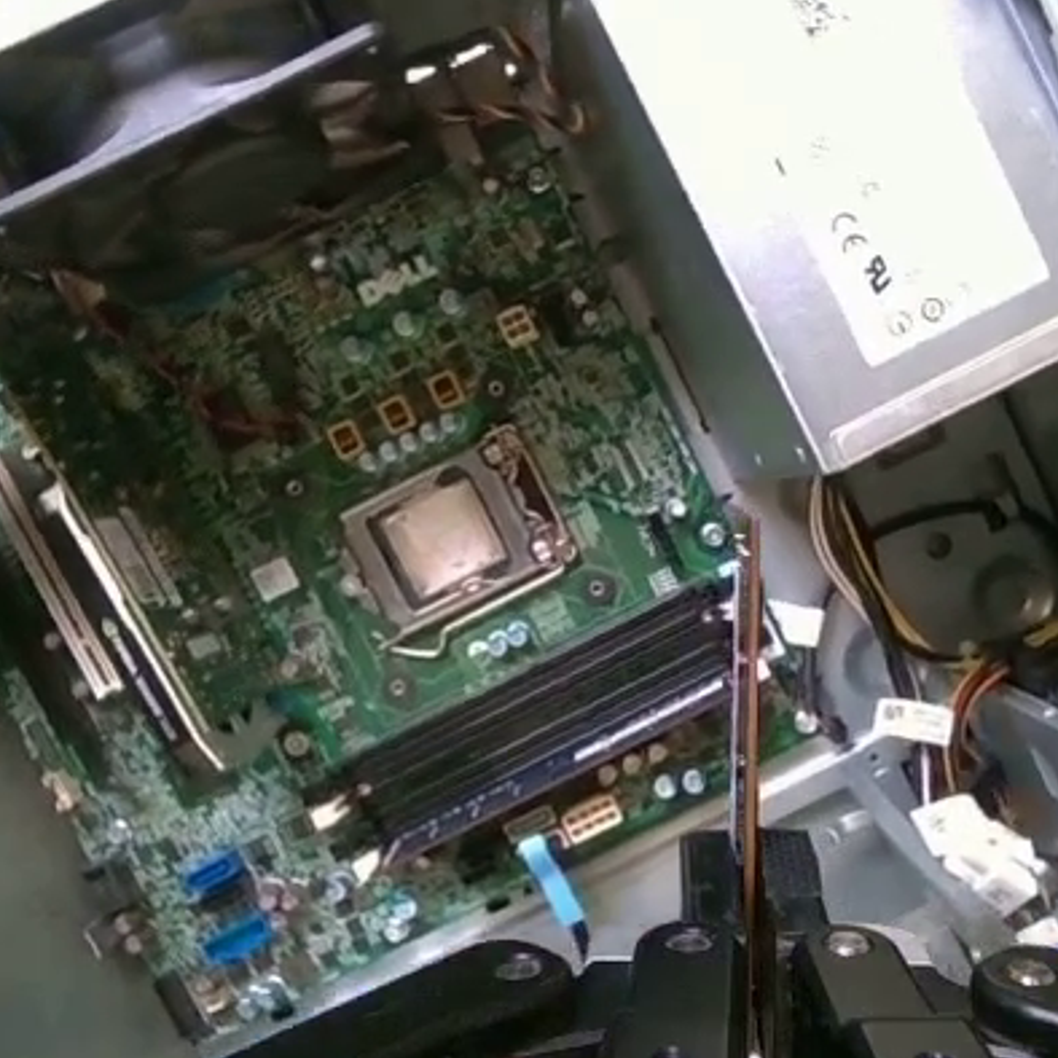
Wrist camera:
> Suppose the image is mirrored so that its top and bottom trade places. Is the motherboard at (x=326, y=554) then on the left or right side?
left
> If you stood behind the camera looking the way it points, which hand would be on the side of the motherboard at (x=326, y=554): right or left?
left
